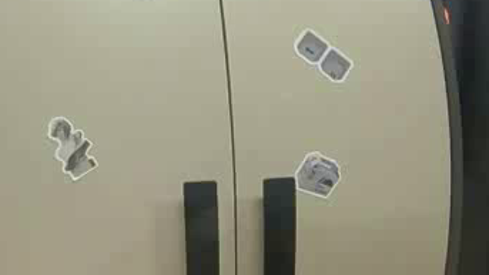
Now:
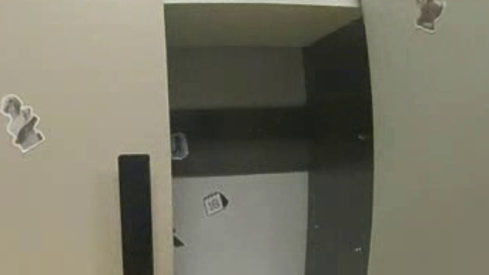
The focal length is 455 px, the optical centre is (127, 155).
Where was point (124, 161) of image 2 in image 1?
[190, 189]
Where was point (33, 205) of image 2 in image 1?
[85, 236]
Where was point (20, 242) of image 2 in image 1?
out of view
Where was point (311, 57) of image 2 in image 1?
hidden
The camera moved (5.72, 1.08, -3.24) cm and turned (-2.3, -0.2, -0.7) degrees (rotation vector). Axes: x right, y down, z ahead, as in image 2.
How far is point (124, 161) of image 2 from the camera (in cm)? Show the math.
Same point in image 1: (190, 189)
Lens distortion: small
Corrected for the turn = (190, 189) rotated by (2.3, 0.2, 0.7) degrees = (191, 171)
Parallax in x = 191 - 124 = 67 px
Pixels from centre = 191 - 127 = 64 px
Depth = (focal length * move right - pixels from centre * move ahead) / parallax = (455 * 5.72 - 64 * (-3.24)) / 67 = (2602.6 - (-207.36)) / 67 = 2809.96 / 67 = 41.9 cm
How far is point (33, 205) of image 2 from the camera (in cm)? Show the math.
Same point in image 1: (85, 236)
Lens distortion: too large to triangulate
Estimated depth: about 45.6 cm
